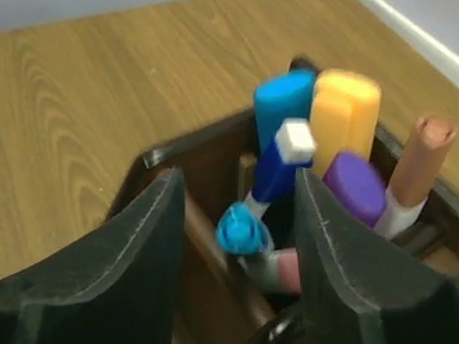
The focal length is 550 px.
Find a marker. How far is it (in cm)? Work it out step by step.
Location: (431, 138)
Edge pixels: (395, 169), (432, 186)
Size in pixels = √((432 - 395)² + (186 - 169)²) = 41 px
True size ≈ 1.2 cm
Distance from the camera = focal length × true size / size in pixels = 550 × 1.2 / 41 = 16.1 cm
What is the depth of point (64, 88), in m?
0.414
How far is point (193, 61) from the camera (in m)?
0.455
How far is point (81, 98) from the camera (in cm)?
40.8
